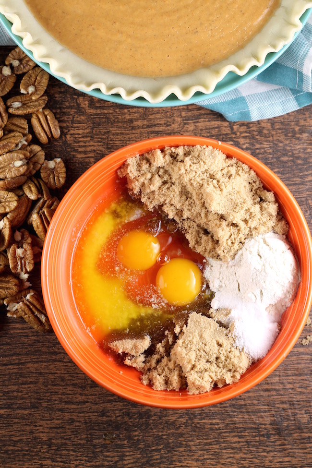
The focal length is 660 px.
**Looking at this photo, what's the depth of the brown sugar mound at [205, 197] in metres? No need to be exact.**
0.45 metres

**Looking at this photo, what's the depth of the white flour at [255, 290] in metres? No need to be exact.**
0.46 metres

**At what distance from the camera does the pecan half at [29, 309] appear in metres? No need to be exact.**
0.48 metres

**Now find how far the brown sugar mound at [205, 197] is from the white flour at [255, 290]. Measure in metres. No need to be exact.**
0.07 metres

